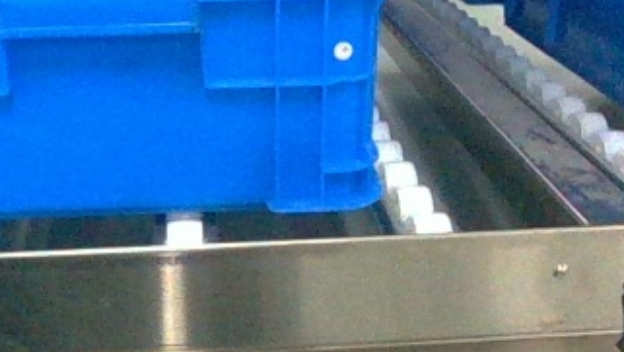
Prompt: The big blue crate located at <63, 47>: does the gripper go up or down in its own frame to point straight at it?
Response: down

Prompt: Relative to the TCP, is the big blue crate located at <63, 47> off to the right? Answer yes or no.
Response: no

